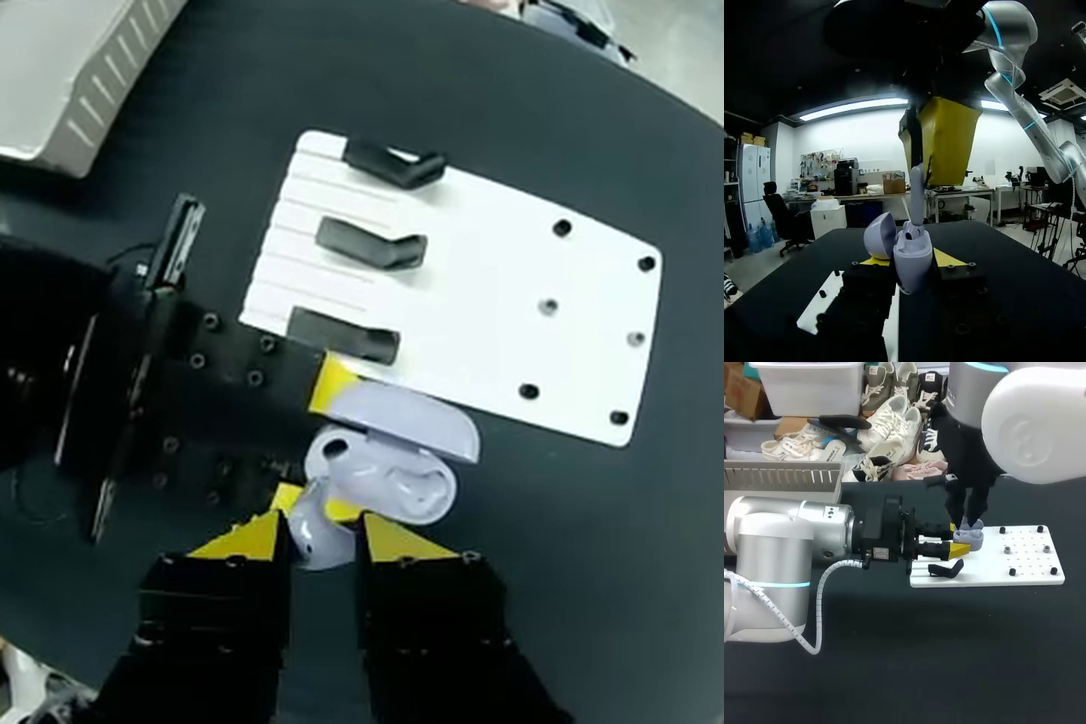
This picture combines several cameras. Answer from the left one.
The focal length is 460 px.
Of the case seen at x=393, y=482 and the spot at pixel x=38, y=608, the camera is closer to the case seen at x=393, y=482.
In this image, the spot at pixel x=388, y=357 is behind the spot at pixel x=99, y=314 by roughly 13 centimetres.
As for the spot at pixel x=246, y=293 and the spot at pixel x=358, y=474, the farther away is the spot at pixel x=246, y=293.
The spot at pixel x=219, y=271 is at a depth of 31 centimetres.
